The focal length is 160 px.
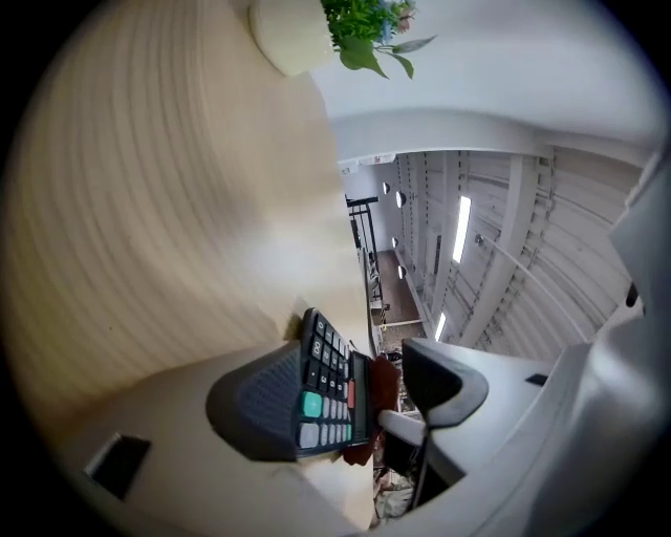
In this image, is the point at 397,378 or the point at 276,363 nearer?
the point at 276,363

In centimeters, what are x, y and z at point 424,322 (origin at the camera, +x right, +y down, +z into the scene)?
(239.7, 187.9, 449.6)

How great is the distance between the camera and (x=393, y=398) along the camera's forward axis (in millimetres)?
169

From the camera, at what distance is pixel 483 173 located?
194.6 centimetres

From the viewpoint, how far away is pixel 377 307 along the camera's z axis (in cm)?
129.7

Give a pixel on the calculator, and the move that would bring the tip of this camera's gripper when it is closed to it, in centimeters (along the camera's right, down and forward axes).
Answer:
(324, 388), offset (-3.0, 6.8, 1.8)

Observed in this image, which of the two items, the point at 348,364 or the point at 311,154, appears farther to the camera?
the point at 311,154

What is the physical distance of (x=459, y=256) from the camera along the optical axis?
8.313 ft

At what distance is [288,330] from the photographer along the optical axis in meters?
0.125

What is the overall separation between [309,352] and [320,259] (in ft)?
0.435

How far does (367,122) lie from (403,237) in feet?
15.479

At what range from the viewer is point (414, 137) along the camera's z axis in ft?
2.885

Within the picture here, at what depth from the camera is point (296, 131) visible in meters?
0.180

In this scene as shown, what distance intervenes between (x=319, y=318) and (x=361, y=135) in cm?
118.6

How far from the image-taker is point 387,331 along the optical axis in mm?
4569

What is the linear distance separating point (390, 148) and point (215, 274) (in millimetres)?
1248

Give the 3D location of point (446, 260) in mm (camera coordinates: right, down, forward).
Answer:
(2618, -58, 3804)

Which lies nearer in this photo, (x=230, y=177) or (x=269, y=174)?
(x=230, y=177)
